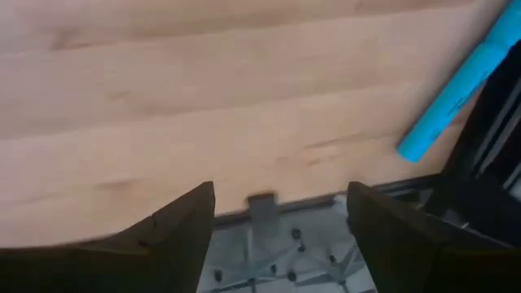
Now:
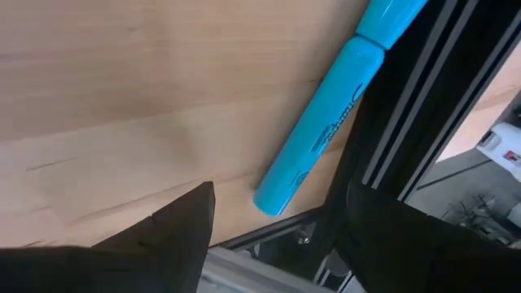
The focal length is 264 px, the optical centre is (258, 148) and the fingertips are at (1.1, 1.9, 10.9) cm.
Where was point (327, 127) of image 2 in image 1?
[461, 98]
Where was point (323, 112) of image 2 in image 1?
[458, 89]
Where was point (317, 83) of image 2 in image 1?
[452, 72]
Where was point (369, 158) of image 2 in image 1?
[489, 127]
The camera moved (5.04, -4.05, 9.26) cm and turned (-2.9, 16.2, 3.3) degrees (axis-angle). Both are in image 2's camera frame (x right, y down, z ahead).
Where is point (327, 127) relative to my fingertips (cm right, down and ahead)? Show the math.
Match in image 1: (461, 98)
Lens distortion: small
Corrected for the turn = (461, 98) rotated by (2.9, -16.2, -3.3) degrees = (360, 84)
Parallax in y = 84 - 127 = -43 px
Pixels from centre = 84 - 148 = -64 px
Depth = (focal length * move down - pixels from centre * move ahead) / parallax = (264 * (-4.05) - (-64) * 9.26) / (-43) = (-1069.2 - (-592.64)) / (-43) = -476.56 / (-43) = 11.1 cm
Right of the camera = (x - centre x) * depth / focal length = (327 - 258) * 11.1 / 264 = 2.9 cm
Down from the camera = (y - centre y) * depth / focal length = (127 - 148) * 11.1 / 264 = -0.9 cm
From the fingertips = (right, down, depth) - fingertips = (2.9, -0.9, 11.1) - (1.1, 1.9, 10.9) = (1.8, -2.8, 0.2) cm
Between the fingers? no
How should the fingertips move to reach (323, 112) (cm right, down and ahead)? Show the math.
Match in image 1: (458, 89)
Lens distortion: small
Corrected for the turn = (458, 89) rotated by (2.9, -16.2, -3.3) degrees = (357, 77)
Parallax in y = 77 - 112 = -35 px
Pixels from centre = 77 - 148 = -71 px
Depth = (focal length * move down - pixels from centre * move ahead) / parallax = (264 * (-4.05) - (-71) * 9.26) / (-35) = (-1069.2 - (-657.46)) / (-35) = -411.74 / (-35) = 11.8 cm
Right of the camera = (x - centre x) * depth / focal length = (323 - 258) * 11.8 / 264 = 2.9 cm
Down from the camera = (y - centre y) * depth / focal length = (112 - 148) * 11.8 / 264 = -1.6 cm
From the fingertips = (right, down, depth) - fingertips = (2.9, -1.6, 11.8) - (1.1, 1.9, 10.9) = (1.8, -3.5, 0.9) cm
Between the fingers? no
